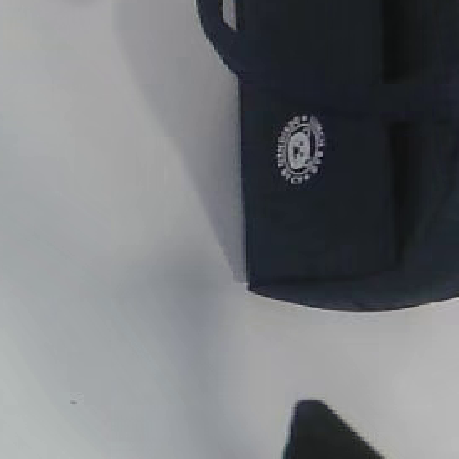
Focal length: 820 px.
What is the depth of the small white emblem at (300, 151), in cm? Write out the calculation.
Physical size ≈ 3.2 cm
Opposite edges: (300, 116), (300, 183)
Size in pixels = 183 - 116 = 67 px
Distance = focal length · physical size / size in pixels = 820 · 3.2 / 67 = 39.2 cm
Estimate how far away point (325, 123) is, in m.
0.37
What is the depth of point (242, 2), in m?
0.44
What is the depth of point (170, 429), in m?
0.44
